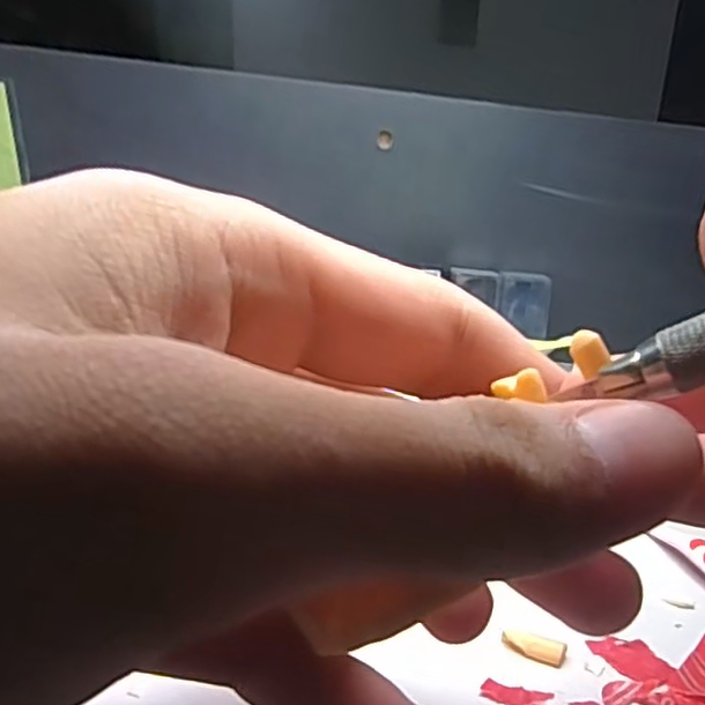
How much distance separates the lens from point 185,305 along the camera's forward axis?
3.63 inches

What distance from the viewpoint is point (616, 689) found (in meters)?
0.155

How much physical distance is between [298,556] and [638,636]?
5.82 inches

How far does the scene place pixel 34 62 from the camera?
0.528 m

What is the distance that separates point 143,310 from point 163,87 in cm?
47.6

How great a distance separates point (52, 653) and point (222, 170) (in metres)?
0.456

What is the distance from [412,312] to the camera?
0.116 m

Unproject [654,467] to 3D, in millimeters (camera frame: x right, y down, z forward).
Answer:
(37, 13, 86)

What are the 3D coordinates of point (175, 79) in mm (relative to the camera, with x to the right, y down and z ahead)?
(-101, -156, 528)

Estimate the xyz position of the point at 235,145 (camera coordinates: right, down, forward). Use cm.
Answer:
(-6.8, -12.1, 52.9)

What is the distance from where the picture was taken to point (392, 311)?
11.4cm

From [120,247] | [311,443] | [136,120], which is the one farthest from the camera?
[136,120]

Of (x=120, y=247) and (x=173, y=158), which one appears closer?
(x=120, y=247)

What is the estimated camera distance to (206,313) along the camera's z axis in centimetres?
9.5

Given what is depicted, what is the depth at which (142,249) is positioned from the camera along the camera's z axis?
0.297ft

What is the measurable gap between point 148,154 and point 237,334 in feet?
1.525

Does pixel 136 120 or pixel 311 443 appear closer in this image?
pixel 311 443

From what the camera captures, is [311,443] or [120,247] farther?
[120,247]

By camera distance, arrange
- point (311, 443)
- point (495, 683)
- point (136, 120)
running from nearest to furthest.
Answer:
point (311, 443), point (495, 683), point (136, 120)

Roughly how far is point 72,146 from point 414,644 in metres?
0.455

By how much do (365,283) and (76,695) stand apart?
7.4 centimetres

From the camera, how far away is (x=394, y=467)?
6.9 cm

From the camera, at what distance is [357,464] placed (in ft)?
0.220
